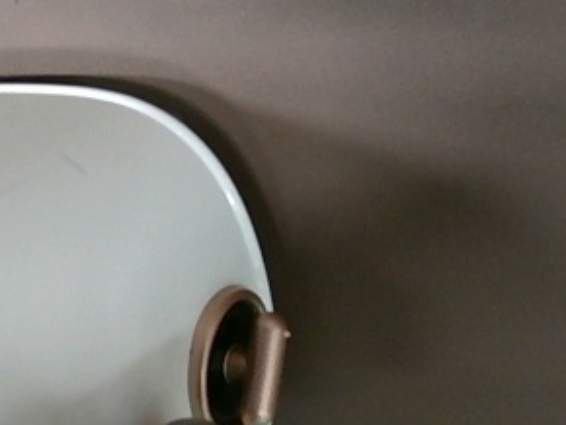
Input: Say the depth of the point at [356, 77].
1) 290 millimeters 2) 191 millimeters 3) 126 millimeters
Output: 2)
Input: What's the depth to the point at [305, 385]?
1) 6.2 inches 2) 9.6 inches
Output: 2)
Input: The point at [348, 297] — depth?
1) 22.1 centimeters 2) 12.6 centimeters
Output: 1)
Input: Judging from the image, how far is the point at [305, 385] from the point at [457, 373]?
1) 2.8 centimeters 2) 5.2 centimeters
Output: 2)
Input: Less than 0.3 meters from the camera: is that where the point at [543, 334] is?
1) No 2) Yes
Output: 2)
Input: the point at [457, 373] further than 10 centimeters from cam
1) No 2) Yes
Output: 2)
